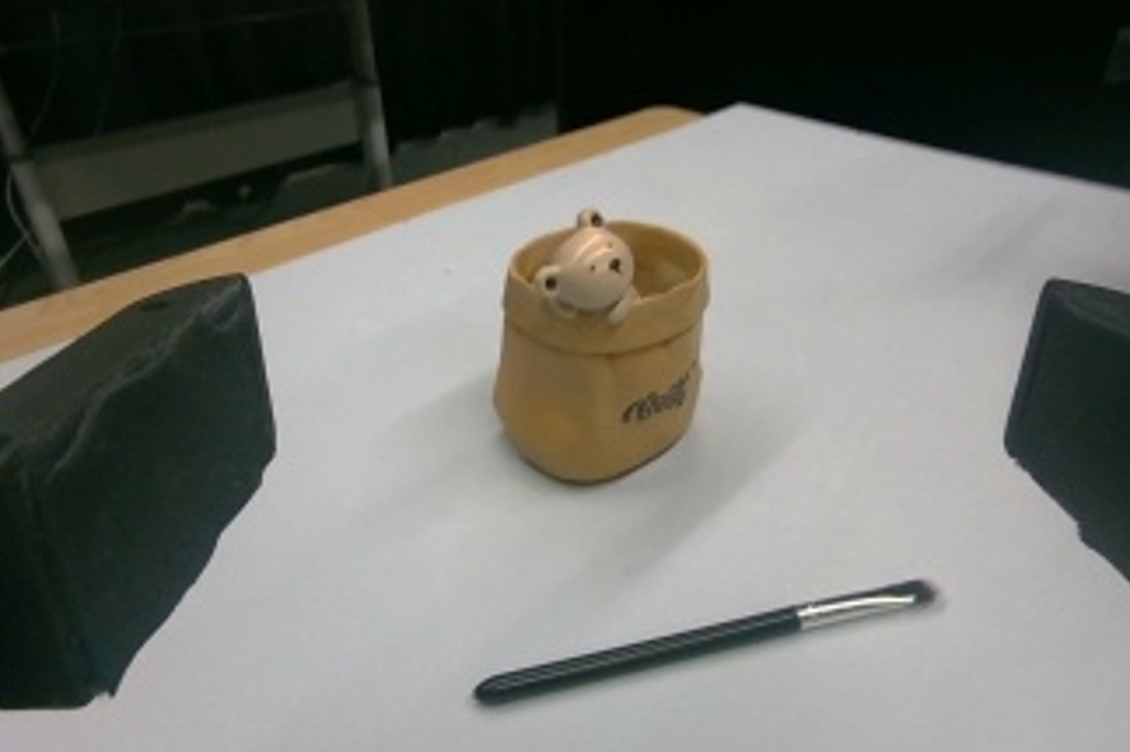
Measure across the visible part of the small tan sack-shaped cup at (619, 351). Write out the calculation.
Actual span ≈ 7.5 cm
Edge pixels: (502, 338), (696, 360)
Span in the image = √((696 − 502)² + (360 − 338)²) = 195 px
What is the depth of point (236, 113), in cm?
163.2
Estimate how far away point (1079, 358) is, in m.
0.07
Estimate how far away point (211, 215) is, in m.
2.02
